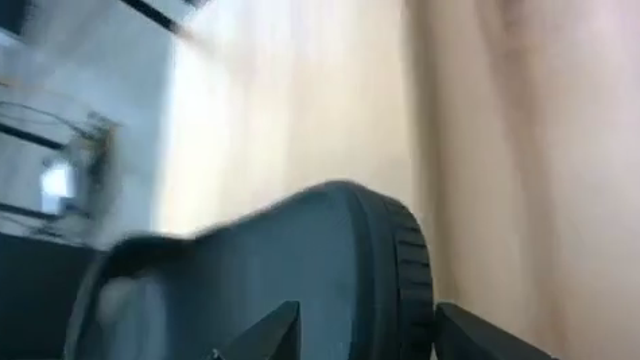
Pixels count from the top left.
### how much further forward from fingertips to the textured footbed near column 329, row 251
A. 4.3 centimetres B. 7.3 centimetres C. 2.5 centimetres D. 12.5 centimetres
C. 2.5 centimetres

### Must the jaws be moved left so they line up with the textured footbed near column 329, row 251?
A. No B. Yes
B. Yes

